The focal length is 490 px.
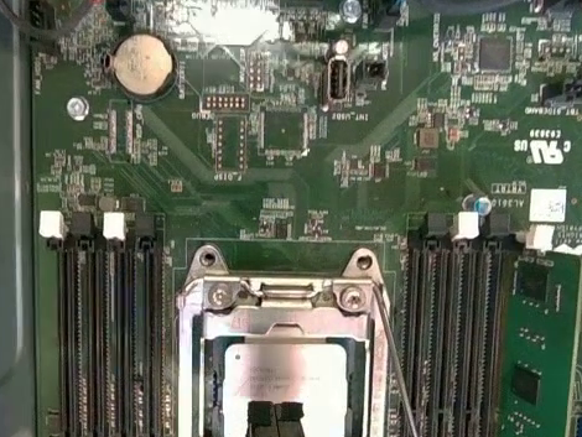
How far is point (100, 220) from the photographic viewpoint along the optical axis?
0.17 m

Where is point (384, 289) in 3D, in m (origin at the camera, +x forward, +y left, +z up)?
(0.180, -0.033, -0.025)

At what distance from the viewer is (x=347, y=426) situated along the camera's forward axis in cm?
17.4

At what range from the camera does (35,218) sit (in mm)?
166

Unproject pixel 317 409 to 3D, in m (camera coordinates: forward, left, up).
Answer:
(0.172, -0.009, -0.067)

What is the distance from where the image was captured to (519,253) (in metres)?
0.17

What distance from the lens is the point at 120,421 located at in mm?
171

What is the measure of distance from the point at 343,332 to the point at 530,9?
0.429 ft

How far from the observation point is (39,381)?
0.17m

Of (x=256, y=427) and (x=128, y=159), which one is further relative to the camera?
(x=128, y=159)

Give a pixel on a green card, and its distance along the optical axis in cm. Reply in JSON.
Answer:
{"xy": [541, 376], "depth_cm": 16.2}

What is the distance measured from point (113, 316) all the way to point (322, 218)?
8.2cm

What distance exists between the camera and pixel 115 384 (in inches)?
6.71

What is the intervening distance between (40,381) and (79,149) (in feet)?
0.28

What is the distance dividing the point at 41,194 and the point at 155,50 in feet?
0.21

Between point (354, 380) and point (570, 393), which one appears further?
point (354, 380)

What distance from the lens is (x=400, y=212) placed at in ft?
0.59

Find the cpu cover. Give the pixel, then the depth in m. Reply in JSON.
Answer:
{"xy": [281, 322], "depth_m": 0.170}

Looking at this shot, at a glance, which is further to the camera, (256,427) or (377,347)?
(377,347)
